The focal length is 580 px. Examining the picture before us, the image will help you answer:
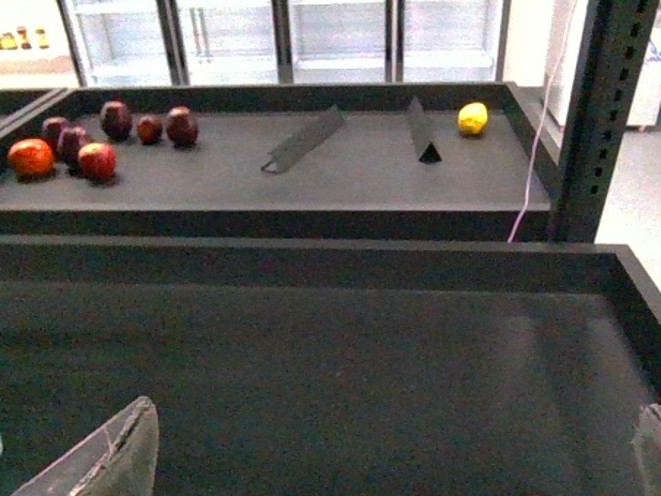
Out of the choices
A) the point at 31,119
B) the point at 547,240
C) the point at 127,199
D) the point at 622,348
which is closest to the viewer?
the point at 622,348

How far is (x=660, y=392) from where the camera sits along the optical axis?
63.0 centimetres

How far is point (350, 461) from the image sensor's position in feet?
1.889

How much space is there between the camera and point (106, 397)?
666 mm

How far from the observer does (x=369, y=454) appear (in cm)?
58.4

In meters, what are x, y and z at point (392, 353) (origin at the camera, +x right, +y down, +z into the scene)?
(0.078, 0.133, 0.725)

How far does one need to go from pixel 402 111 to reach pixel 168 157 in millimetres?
619

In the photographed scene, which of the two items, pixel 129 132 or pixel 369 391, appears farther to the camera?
pixel 129 132

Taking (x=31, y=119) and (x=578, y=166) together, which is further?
(x=31, y=119)

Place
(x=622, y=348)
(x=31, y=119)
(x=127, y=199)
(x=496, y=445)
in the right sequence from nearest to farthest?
1. (x=496, y=445)
2. (x=622, y=348)
3. (x=127, y=199)
4. (x=31, y=119)

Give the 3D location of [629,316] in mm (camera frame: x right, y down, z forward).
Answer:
(382, 88, 725)

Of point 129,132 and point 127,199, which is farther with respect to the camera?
point 129,132

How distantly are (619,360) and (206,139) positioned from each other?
1046 mm

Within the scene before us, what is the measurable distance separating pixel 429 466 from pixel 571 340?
28.9 cm

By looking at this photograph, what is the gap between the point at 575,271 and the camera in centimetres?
80.4

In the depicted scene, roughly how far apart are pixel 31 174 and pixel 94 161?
0.503ft

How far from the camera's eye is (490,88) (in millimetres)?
1520

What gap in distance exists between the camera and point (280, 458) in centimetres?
58.3

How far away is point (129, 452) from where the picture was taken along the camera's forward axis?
84mm

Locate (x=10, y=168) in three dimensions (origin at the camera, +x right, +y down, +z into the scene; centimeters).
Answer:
(-69.6, -17.0, 129.9)

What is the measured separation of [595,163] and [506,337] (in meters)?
0.256

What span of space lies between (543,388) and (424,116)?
99.1 centimetres

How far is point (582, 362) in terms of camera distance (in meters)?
0.699
